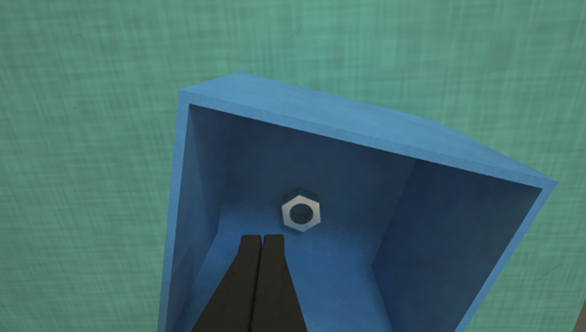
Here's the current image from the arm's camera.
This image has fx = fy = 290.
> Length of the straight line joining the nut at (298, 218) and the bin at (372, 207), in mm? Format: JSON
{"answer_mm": 42}
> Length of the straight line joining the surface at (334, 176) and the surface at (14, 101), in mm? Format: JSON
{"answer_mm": 168}
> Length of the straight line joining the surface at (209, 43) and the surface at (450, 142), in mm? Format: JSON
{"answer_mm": 110}
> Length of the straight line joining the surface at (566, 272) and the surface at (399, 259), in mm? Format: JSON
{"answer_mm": 120}
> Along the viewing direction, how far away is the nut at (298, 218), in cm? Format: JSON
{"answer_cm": 15.7}
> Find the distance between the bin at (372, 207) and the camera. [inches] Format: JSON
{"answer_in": 6.3}
